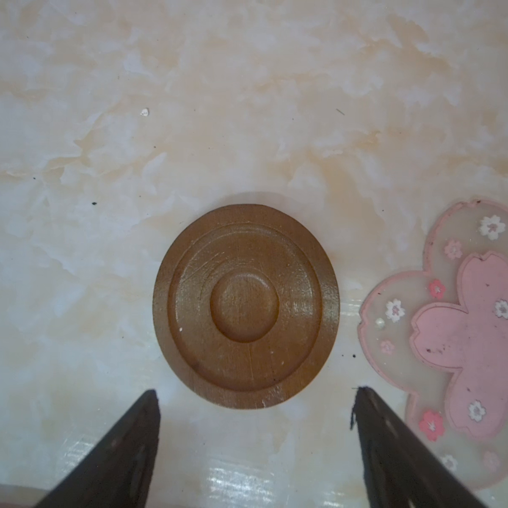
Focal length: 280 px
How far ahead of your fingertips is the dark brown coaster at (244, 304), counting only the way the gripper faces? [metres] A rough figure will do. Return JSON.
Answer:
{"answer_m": 0.07}
